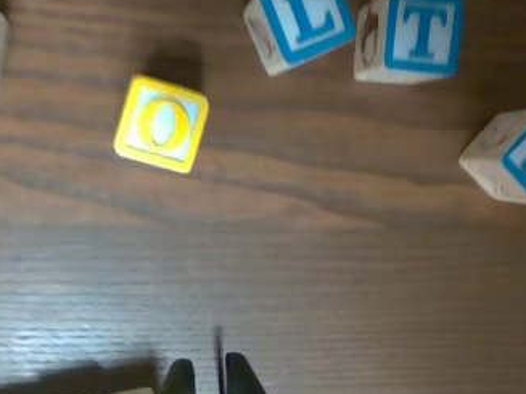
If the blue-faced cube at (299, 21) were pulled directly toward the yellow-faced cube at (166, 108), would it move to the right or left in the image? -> left
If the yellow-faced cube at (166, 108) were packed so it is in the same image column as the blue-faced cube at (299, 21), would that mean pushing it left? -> no
